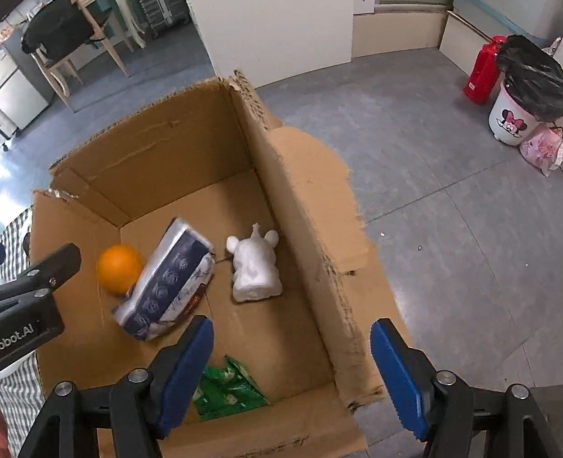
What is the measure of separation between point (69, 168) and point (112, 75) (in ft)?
6.000

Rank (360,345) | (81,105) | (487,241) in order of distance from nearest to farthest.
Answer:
(360,345), (487,241), (81,105)

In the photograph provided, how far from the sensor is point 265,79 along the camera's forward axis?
1073 millimetres

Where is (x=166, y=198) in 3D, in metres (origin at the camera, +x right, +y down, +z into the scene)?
(-0.148, -0.040, 0.335)

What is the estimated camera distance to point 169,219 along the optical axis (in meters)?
0.335

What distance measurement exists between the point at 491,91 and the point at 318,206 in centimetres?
141.4

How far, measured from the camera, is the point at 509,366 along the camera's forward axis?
22.28 inches

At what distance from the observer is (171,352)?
84 millimetres

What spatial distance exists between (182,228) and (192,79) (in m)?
1.299

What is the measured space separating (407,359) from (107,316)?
29.8 cm

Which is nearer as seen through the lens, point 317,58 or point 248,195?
point 248,195

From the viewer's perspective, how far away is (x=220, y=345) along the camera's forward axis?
27.0 cm

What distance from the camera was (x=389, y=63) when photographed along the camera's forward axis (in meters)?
1.099

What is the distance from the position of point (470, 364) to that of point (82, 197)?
95.8cm

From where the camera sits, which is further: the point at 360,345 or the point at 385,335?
the point at 360,345

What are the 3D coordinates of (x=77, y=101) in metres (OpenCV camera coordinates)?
(-1.436, -0.920, 1.403)

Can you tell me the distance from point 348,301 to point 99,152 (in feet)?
0.875

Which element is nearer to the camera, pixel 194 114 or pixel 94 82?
pixel 194 114

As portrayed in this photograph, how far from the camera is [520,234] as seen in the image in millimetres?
714

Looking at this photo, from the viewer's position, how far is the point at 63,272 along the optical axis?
0.114 metres

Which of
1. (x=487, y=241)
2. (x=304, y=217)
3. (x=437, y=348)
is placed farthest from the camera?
(x=487, y=241)

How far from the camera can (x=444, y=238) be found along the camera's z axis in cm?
75.3

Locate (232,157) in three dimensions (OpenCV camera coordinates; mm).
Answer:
(-57, -84, 315)
